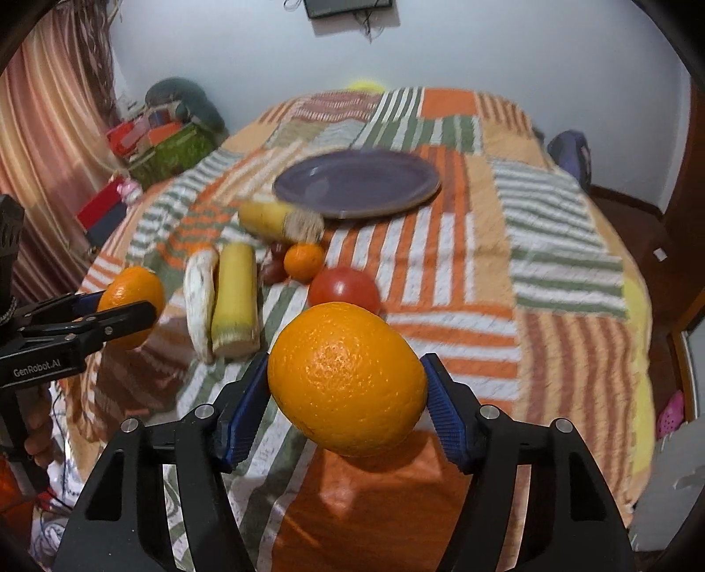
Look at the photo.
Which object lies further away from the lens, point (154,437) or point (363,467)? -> Point (363,467) is more distant.
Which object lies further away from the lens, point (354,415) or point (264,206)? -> Point (264,206) is more distant.
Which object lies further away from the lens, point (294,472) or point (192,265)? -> Point (192,265) is more distant.
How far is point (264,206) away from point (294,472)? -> roughly 21.9 centimetres
